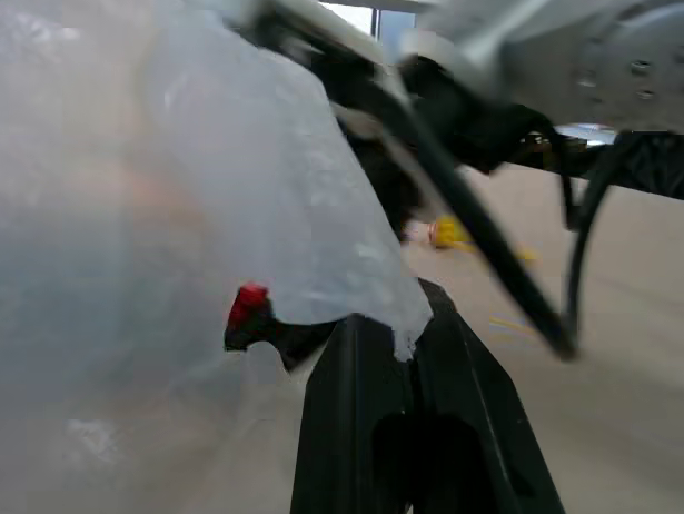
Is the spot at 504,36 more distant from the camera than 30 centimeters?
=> No.
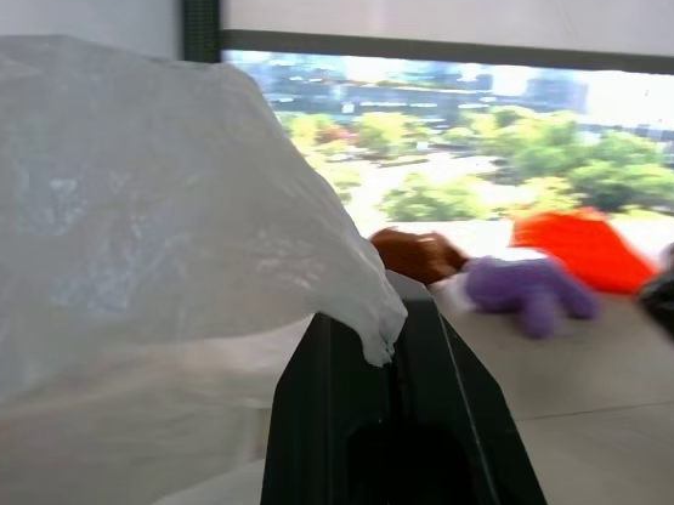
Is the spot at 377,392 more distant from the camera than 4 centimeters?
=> Yes.
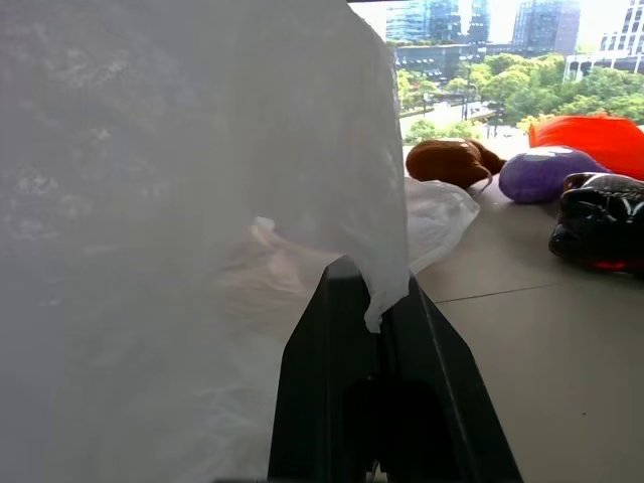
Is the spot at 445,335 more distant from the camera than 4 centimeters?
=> Yes.
